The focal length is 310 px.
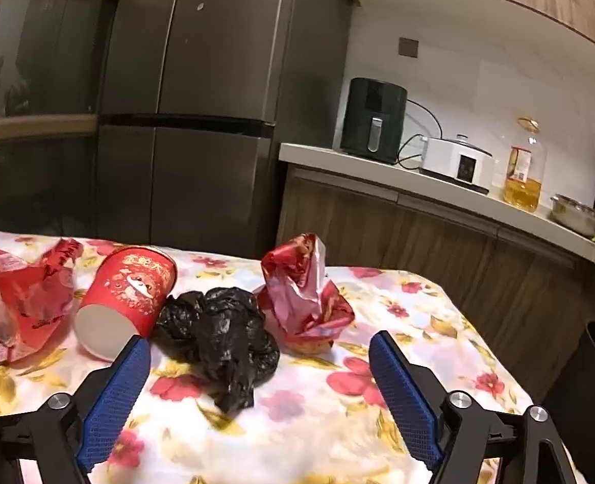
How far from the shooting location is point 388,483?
136 millimetres

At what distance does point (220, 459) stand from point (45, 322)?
0.469 ft

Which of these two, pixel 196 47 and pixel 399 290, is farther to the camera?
pixel 196 47

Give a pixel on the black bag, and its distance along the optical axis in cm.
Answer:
[221, 339], 17.9 cm

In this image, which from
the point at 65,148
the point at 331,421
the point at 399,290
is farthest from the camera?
the point at 65,148

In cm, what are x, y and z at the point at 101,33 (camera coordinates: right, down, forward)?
(-74.1, -85.4, 84.6)

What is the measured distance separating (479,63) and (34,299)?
1522 mm

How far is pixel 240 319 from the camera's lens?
0.197 m

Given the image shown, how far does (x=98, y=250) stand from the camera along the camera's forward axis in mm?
343

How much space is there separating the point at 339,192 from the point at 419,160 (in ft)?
1.695

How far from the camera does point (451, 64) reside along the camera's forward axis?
1.052 meters

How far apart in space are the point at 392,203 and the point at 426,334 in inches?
19.40

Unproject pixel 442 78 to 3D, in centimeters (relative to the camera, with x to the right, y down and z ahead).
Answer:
(63.1, -68.8, 108.6)

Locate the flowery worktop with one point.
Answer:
[264,466]

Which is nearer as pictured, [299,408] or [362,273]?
[299,408]

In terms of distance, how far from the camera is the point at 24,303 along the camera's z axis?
0.139 m

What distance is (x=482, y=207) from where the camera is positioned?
0.680m

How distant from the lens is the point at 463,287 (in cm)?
75.4

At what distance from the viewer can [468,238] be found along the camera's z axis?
2.373 feet
